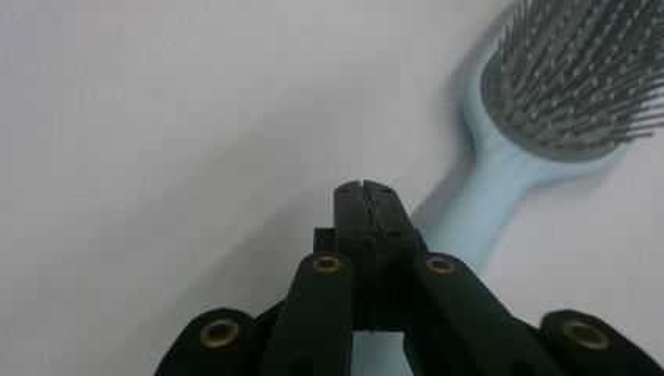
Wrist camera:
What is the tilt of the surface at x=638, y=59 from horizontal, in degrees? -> 14
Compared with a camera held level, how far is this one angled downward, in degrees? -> 72
